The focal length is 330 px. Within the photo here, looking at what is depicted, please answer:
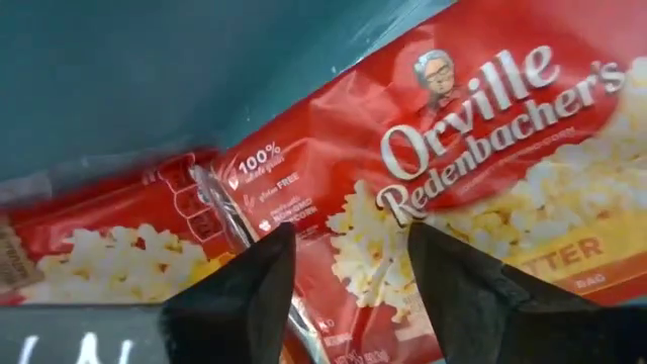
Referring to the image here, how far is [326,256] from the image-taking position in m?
0.120

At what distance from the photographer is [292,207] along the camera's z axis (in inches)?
4.64

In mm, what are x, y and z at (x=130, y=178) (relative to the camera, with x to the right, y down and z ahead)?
(-73, -3, 122)

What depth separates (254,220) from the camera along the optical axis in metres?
0.122

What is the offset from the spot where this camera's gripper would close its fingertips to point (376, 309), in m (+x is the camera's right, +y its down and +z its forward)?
(0.008, 0.026, 0.008)

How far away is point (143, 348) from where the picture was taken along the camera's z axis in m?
0.036

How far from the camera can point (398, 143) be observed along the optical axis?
10.6 centimetres

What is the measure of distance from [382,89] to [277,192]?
0.166 feet

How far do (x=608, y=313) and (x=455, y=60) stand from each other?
0.259 ft

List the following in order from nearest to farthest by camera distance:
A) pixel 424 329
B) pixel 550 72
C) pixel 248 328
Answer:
pixel 248 328 → pixel 550 72 → pixel 424 329

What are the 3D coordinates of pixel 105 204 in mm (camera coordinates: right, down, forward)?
(-82, 7, 121)

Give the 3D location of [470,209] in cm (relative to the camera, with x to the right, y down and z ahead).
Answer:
(4.7, 0.8, 10.5)

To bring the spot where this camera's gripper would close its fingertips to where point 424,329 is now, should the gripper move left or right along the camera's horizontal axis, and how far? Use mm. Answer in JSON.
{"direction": "right", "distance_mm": 25}

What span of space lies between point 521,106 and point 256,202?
9.2cm

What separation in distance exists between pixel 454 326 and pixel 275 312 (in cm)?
4.4

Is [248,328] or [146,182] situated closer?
[248,328]

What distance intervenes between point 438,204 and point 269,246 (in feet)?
0.187

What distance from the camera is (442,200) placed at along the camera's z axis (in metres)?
0.107

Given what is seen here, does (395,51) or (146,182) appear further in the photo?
(146,182)

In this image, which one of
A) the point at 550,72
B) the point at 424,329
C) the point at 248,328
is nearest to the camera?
the point at 248,328

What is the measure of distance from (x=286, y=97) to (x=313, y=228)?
50 millimetres

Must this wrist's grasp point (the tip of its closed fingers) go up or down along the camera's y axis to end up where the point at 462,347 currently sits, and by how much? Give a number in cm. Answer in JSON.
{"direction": "down", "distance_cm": 1.9}

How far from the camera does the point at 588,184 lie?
9.6 cm

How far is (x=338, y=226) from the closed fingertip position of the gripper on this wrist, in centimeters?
1.0

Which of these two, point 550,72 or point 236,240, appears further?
point 236,240

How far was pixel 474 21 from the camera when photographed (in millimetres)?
97

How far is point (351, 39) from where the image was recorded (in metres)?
0.115
